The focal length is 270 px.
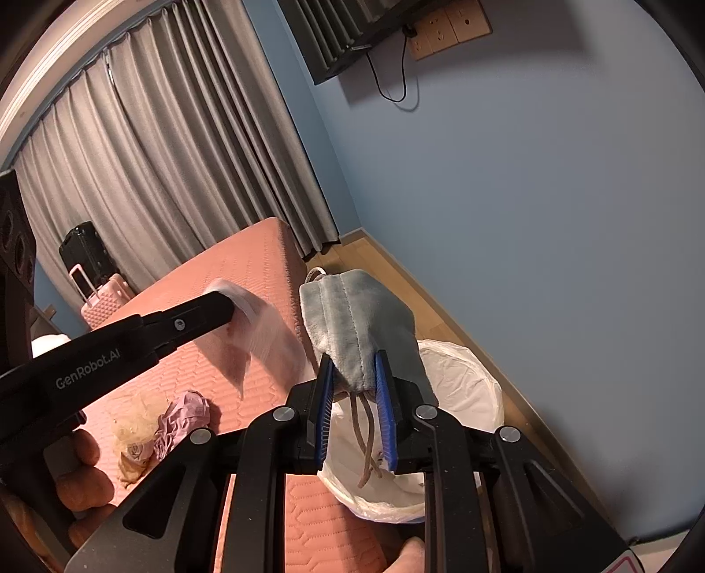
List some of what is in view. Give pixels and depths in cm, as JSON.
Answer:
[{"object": "lined bin", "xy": [467, 388], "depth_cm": 35.5}, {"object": "grey pouch", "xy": [357, 326], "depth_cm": 13.6}]

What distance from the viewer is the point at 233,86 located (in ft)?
3.741

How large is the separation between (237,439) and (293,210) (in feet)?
5.734

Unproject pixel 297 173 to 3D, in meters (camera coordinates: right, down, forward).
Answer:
(-0.354, -0.773, 1.589)

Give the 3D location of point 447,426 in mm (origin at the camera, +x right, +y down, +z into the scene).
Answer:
(29, 40, 73)

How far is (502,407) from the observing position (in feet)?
0.863

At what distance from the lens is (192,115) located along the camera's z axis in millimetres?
1155

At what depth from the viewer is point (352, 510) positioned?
241 millimetres

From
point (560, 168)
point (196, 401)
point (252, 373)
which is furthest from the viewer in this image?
point (252, 373)

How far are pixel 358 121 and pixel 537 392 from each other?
1120mm

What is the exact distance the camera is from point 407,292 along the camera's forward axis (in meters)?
1.269

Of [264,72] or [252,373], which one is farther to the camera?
[264,72]

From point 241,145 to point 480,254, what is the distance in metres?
1.460

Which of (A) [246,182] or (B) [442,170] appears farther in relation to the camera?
(A) [246,182]

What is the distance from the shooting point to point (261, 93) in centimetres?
125.0

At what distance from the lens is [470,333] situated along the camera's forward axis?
0.903 m

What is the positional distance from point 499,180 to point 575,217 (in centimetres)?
18.1

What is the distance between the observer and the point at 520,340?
23.71 inches
